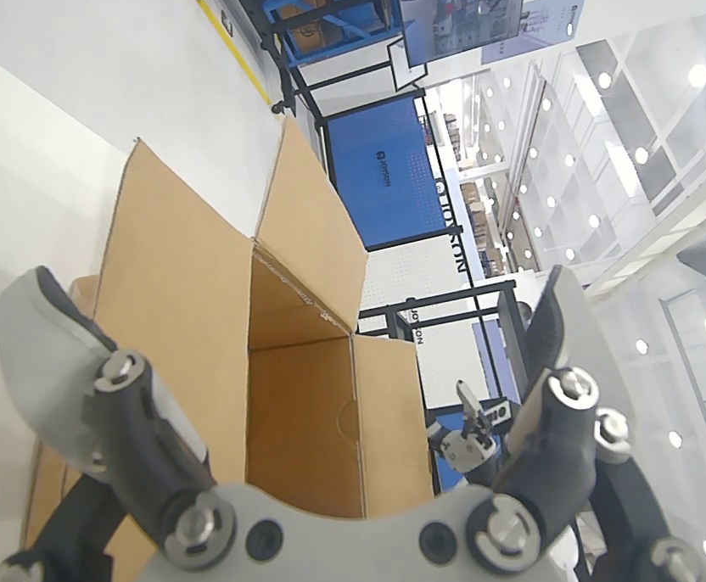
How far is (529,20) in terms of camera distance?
314.4 cm

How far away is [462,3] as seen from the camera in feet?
7.828

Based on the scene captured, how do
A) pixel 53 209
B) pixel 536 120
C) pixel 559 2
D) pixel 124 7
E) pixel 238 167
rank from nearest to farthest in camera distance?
pixel 53 209
pixel 124 7
pixel 238 167
pixel 559 2
pixel 536 120

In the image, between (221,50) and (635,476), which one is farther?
(221,50)

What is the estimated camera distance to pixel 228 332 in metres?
0.238

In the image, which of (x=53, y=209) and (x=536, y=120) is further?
(x=536, y=120)

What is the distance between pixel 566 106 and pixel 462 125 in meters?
1.332

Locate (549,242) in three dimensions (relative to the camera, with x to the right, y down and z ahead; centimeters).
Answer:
(270.9, -66.8, 551.8)

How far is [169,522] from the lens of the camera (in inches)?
2.61

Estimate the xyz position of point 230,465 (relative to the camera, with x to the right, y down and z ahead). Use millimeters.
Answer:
(-64, 91, 220)

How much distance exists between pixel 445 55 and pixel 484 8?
398mm

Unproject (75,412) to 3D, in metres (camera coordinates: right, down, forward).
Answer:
(-0.057, 0.025, 0.084)

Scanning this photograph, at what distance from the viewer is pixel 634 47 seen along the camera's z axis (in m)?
3.952

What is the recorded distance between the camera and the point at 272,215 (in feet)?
1.027

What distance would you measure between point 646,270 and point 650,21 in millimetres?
2971

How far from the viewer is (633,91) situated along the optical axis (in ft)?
13.899

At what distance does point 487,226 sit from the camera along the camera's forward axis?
5468 millimetres

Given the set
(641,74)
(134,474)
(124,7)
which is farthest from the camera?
(641,74)

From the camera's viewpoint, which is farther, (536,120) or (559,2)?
(536,120)

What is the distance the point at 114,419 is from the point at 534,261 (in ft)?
19.851

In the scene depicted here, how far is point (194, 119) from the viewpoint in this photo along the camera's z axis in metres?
1.764

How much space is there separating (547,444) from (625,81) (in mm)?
5720

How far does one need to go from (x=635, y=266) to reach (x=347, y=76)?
419.9 centimetres
